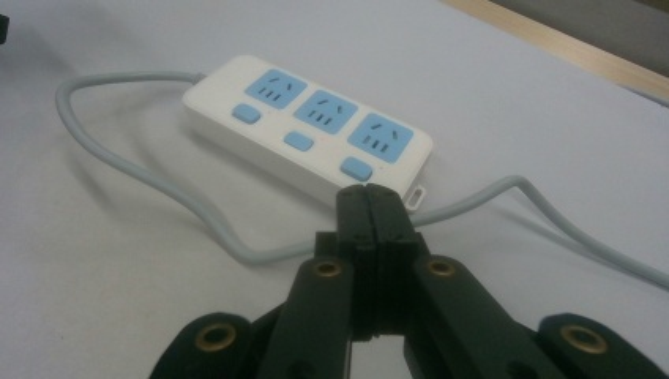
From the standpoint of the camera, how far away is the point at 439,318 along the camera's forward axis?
0.059 meters

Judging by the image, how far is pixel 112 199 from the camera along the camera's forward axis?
0.714 feet

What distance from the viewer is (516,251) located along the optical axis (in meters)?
0.216

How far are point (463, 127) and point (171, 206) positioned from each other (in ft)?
0.736

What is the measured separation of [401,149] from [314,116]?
0.203 ft

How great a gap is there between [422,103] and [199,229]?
7.93 inches

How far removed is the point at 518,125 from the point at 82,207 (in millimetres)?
324

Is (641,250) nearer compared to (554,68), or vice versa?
(641,250)

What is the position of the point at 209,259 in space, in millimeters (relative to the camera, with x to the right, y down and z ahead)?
(-72, 41, 198)

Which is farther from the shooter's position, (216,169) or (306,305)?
(216,169)

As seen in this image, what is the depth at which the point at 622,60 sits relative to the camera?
36.0 cm

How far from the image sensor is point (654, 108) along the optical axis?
0.308m

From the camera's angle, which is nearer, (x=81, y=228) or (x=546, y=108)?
(x=81, y=228)

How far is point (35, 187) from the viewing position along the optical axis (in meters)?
0.219

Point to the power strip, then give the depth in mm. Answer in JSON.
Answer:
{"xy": [311, 128], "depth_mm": 224}

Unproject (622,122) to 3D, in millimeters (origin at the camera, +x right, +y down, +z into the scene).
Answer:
(249, -58, 294)

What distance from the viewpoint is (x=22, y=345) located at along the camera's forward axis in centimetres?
16.7

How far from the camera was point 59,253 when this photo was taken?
0.639 ft
